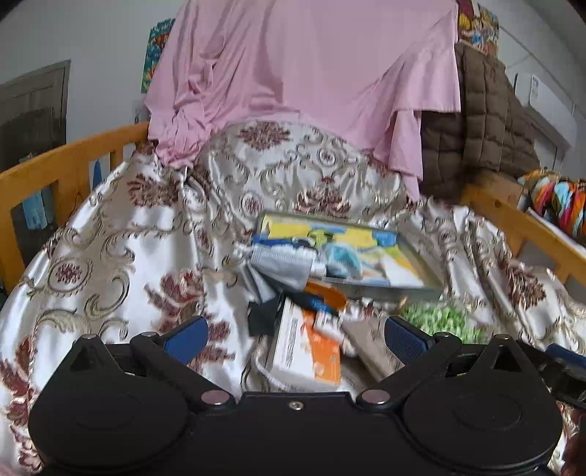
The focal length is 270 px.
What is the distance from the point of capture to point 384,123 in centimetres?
95.9

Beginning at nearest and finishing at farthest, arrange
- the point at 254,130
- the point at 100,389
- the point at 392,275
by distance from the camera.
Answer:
the point at 100,389 < the point at 392,275 < the point at 254,130

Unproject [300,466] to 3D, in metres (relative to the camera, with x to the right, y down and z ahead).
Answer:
(0.001, 0.040, 0.040)

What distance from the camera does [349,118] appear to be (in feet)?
3.359

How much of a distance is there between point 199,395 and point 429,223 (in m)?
0.840

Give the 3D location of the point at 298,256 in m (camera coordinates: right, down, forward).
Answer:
(0.003, 0.005, 0.364)

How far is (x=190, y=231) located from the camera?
37.2 centimetres

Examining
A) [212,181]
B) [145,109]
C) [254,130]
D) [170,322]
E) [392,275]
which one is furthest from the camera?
[145,109]

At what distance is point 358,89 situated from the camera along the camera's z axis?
0.987 meters

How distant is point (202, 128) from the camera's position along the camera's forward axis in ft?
2.776

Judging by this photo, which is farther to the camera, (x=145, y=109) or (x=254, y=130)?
(x=145, y=109)

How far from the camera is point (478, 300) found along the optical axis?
463mm

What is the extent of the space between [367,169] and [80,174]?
0.739 metres

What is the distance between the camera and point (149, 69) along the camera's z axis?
866 mm

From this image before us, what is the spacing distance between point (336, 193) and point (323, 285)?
1.254 feet

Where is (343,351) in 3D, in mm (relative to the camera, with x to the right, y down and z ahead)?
(55, 116, 306)

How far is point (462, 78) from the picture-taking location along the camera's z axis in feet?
2.261

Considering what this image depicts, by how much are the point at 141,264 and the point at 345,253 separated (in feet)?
1.016

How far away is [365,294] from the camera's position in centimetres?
43.5

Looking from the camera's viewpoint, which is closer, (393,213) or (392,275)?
(392,275)

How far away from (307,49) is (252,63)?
228 mm

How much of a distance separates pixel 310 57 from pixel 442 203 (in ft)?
2.506

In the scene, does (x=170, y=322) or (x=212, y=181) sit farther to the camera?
(x=212, y=181)
